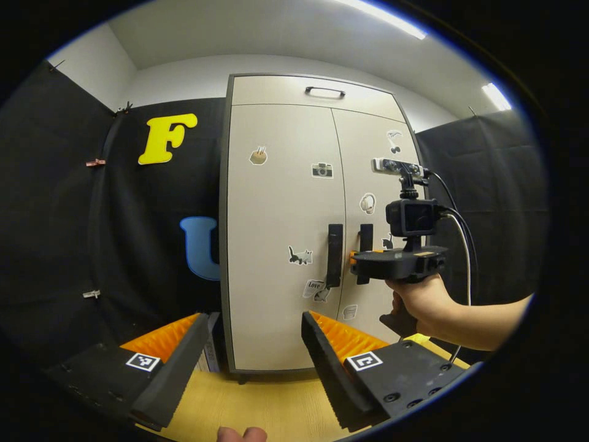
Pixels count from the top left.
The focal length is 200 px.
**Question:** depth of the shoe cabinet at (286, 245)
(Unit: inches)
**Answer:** 16.1

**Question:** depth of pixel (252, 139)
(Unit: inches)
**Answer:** 15.8

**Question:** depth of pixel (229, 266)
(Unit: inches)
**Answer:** 15.3

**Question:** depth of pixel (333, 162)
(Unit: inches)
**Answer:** 17.0

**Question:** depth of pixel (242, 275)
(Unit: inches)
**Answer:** 15.5

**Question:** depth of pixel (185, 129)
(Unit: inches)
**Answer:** 28.2

